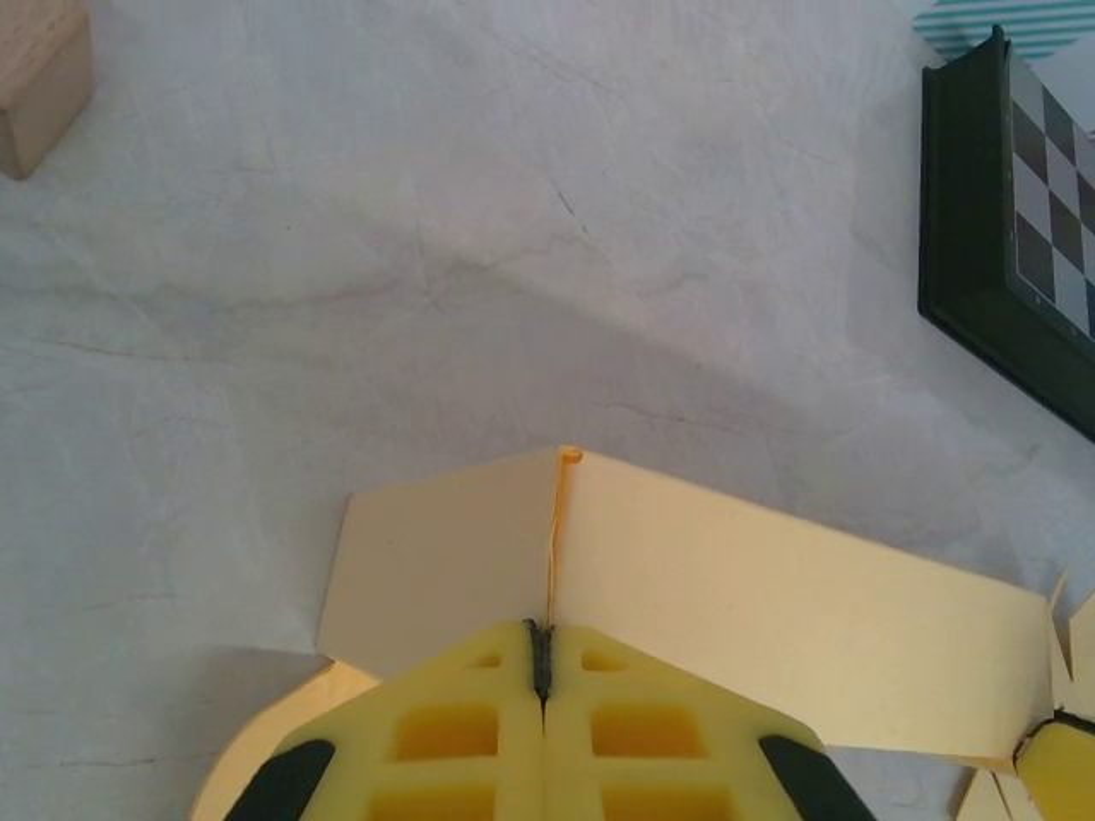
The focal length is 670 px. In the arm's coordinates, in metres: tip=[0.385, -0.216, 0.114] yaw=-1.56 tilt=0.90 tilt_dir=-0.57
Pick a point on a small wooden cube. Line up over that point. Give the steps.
Small wooden cube: pixel (43, 33)
Spot straight below the gripper: (393, 643)
Gap right in the image ≈ -0.075 m
Gap up in the image ≈ 0.119 m
Image right, in the arm's axes = (cos(yaw), sin(yaw)) = (cos(-1.56), sin(-1.56)) = (0.011, -1.000)
Image up, in the arm's axes = (-sin(yaw), cos(yaw)) = (1.000, 0.011)
Move = gap right * image right + gap up * image up = -0.075 * (0.011, -1.000) + 0.119 * (1.000, 0.011) = (0.118, 0.076) m
New position = tip + move = (0.385, -0.216) + (0.118, 0.076) = (0.503, -0.140) m
Distance to move = sqrt(0.118^2 + 0.076^2) = 0.140 m
Lined up to begin with (within 0.02 m)? 0.140 >= 0.02, so no
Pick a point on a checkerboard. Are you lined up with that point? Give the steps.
Checkerboard: pixel (1051, 277)
Spot straight below the gripper: (393, 643)
Gap right in the image ≈ 0.363 m
Gap up in the image ≈ 0.170 m
Image right, in the arm's axes = (cos(yaw), sin(yaw)) = (cos(-1.56), sin(-1.56)) = (0.011, -1.000)
Image up, in the arm's axes = (-sin(yaw), cos(yaw)) = (1.000, 0.011)
Move = gap right * image right + gap up * image up = 0.363 * (0.011, -1.000) + 0.170 * (1.000, 0.011) = (0.174, -0.361) m
New position = tip + move = (0.385, -0.216) + (0.174, -0.361) = (0.559, -0.577) m
Distance to move = sqrt(0.174^2 + (-0.361)^2) = 0.401 m
Lined up (within 0.02 m)? 0.401 >= 0.02, so no
